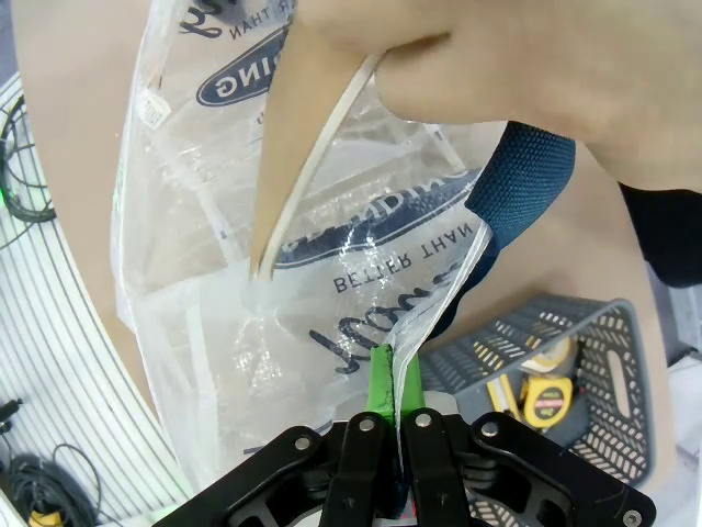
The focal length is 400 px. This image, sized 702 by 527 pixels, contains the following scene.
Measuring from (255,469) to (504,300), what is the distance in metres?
0.36

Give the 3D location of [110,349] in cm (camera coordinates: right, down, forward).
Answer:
(-37.3, 12.1, 52.8)

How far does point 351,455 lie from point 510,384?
0.37 meters

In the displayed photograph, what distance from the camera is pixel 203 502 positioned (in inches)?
2.91

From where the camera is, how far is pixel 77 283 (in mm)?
515

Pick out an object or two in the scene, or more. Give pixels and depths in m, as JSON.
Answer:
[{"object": "shopping bag", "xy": [330, 298], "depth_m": 0.197}]

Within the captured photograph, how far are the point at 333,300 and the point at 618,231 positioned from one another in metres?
0.38

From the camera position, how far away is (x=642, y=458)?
29.5 centimetres

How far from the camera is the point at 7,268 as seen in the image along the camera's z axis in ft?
1.65

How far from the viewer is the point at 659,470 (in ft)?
1.41

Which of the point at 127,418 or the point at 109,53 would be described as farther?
the point at 127,418

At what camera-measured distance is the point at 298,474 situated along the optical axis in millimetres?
87

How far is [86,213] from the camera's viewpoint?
364mm

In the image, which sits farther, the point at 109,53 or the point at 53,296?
the point at 53,296

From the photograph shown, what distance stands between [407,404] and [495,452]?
33 millimetres

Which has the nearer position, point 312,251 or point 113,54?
point 312,251

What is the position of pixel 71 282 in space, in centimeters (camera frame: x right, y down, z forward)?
(-43.7, 1.7, 51.4)

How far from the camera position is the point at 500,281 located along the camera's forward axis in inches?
15.33
